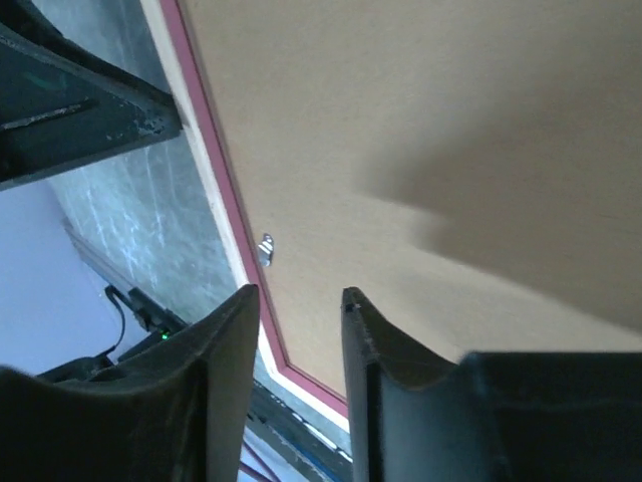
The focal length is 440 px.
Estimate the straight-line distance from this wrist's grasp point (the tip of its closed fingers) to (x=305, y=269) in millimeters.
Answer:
72

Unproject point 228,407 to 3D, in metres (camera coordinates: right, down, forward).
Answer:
(-0.023, 0.041, 0.108)

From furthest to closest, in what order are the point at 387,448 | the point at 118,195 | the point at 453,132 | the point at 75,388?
1. the point at 118,195
2. the point at 453,132
3. the point at 387,448
4. the point at 75,388

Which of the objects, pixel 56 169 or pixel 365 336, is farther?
pixel 56 169

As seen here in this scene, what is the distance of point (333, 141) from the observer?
6.33 inches

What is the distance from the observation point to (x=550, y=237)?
0.123 metres

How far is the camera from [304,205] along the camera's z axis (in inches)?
7.64

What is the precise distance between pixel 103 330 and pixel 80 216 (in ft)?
0.966

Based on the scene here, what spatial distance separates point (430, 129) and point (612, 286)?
66mm

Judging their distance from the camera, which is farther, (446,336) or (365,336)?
(446,336)

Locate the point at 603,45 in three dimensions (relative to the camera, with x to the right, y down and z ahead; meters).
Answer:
(0.060, -0.041, 0.092)

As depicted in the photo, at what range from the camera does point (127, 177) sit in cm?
35.9

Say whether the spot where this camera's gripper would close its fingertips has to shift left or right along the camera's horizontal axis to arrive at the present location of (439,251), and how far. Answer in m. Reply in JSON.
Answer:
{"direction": "right", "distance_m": 0.049}

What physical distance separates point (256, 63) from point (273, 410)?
13.12 inches

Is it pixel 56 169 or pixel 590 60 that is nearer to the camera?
pixel 590 60

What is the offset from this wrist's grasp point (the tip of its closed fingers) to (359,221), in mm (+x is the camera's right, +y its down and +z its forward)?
(22, -26, 25)

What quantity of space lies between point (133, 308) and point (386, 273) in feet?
1.454

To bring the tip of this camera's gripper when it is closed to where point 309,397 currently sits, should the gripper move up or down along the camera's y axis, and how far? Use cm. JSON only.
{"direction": "down", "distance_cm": 8.5}

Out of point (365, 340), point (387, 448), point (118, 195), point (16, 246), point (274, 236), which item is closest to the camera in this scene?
point (387, 448)

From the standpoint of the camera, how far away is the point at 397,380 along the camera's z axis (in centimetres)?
6.7

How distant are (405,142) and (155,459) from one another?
0.367 feet

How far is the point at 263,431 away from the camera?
463mm

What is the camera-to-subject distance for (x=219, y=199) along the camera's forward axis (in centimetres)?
22.7

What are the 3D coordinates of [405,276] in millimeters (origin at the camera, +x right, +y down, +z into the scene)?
(34, 14, 173)

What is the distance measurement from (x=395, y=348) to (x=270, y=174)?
0.423 ft

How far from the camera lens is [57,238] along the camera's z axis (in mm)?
650

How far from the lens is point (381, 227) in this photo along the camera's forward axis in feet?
0.551
